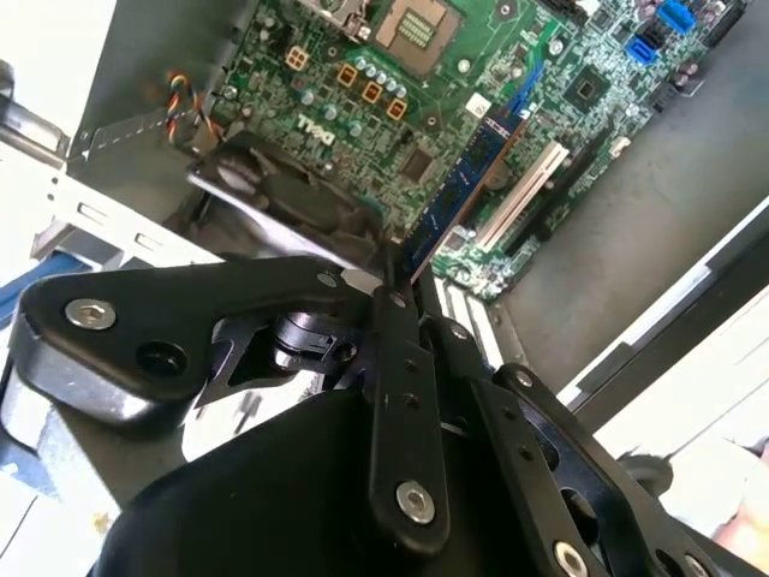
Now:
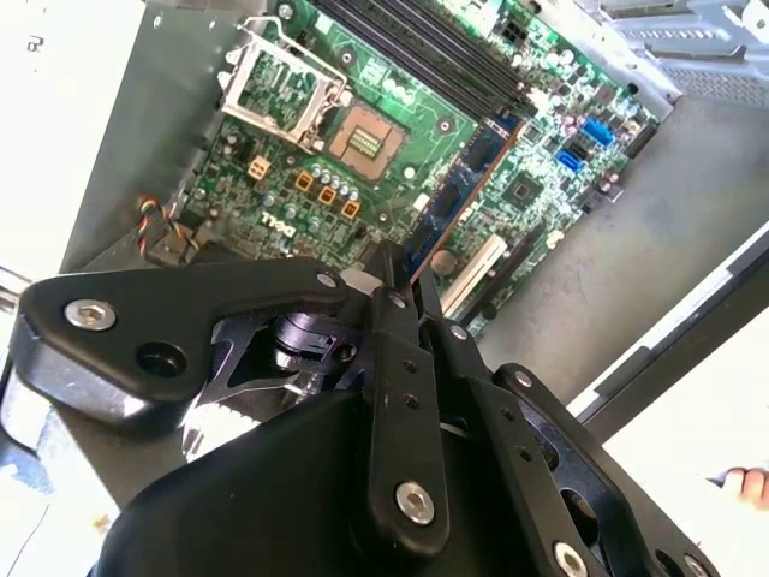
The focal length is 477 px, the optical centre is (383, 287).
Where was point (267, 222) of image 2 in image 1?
[303, 127]
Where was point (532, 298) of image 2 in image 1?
[594, 212]
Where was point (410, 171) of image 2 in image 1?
[464, 64]
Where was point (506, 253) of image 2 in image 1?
[567, 160]
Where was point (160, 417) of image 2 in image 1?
on the gripper
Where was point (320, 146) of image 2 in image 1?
[365, 33]
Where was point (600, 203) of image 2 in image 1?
[673, 101]
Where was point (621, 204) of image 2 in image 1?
[699, 101]
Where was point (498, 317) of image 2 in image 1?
[551, 240]
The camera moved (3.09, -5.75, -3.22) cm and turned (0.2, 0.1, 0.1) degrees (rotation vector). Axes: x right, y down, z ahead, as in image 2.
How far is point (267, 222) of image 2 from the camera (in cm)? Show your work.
Match in image 1: (303, 127)
Lens distortion: small
Corrected for the turn = (303, 127) rotated by (-0.2, -0.1, -0.1) degrees = (302, 129)
Disparity in y = 129 - 222 = -93 px
Pixels from centre = 129 - 287 = -158 px
Depth = (focal length * move down - pixels from centre * move ahead) / disparity = (477 * (-5.75) - (-158) * (-3.22)) / (-93) = (-2742.75 - 508.76) / (-93) = -3251.51 / (-93) = 35.0 cm
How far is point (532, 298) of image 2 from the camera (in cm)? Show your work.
Match in image 1: (594, 212)
Lens distortion: small
Corrected for the turn = (594, 212) rotated by (-0.2, -0.1, -0.1) degrees = (593, 213)
Disparity in y = 213 - 298 = -85 px
Pixels from centre = 213 - 287 = -74 px
Depth = (focal length * move down - pixels from centre * move ahead) / disparity = (477 * (-5.75) - (-74) * (-3.22)) / (-85) = (-2742.75 - 238.28) / (-85) = -2981.03 / (-85) = 35.1 cm
